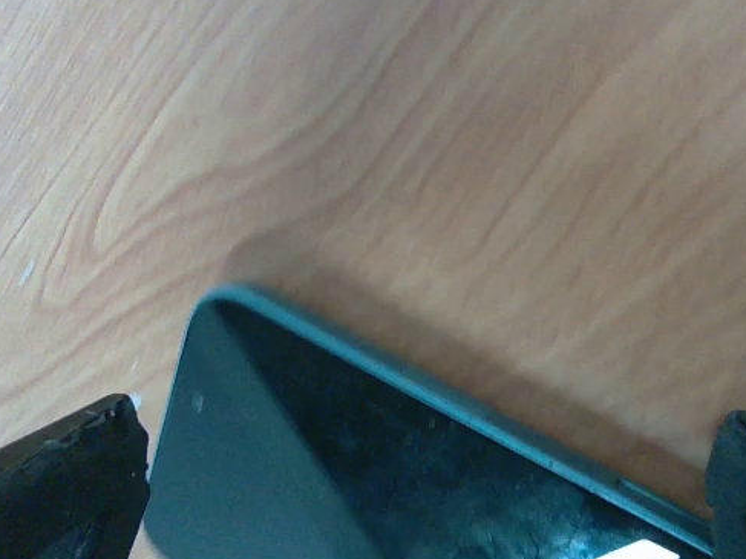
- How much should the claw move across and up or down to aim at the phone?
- 2.2 cm left; 2.3 cm down.
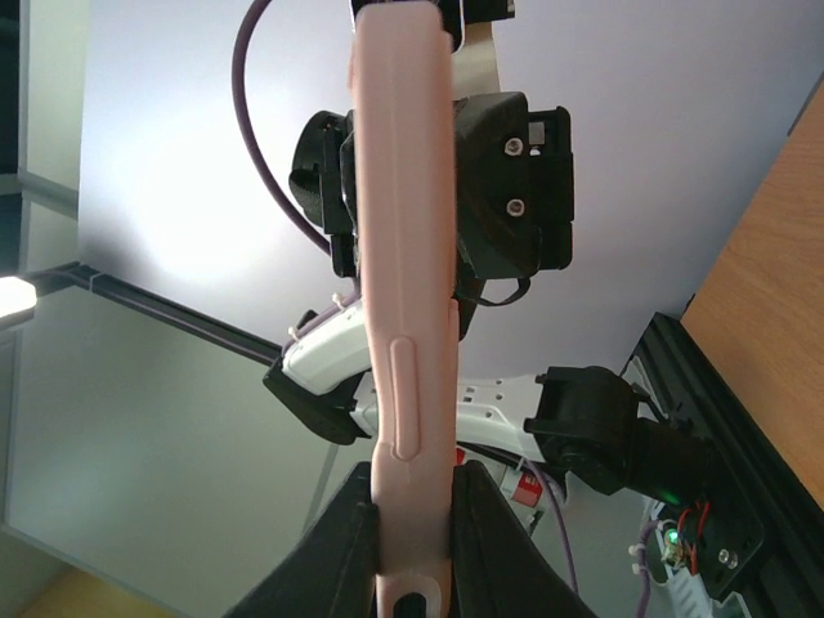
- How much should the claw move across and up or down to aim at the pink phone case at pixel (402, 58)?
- 0.3 cm left; 7.2 cm up.
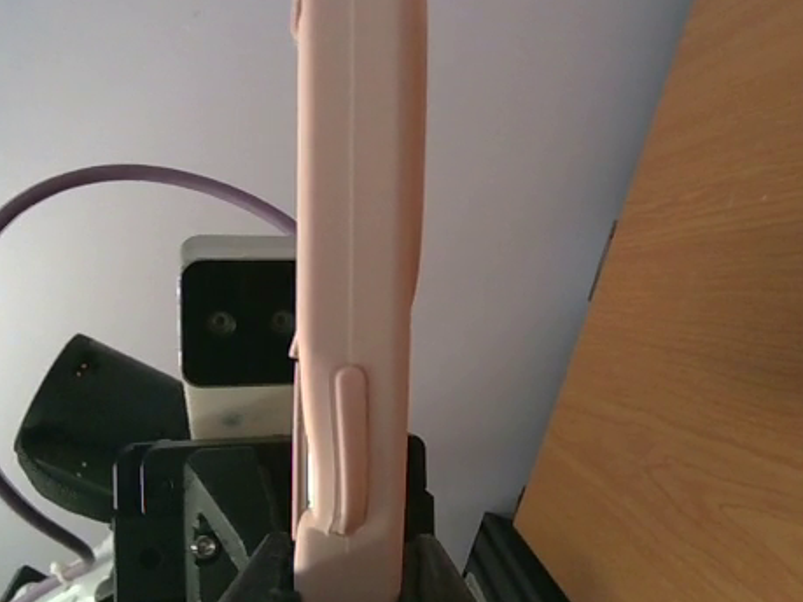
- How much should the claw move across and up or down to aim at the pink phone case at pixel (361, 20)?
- 0.0 cm right; 6.9 cm up.
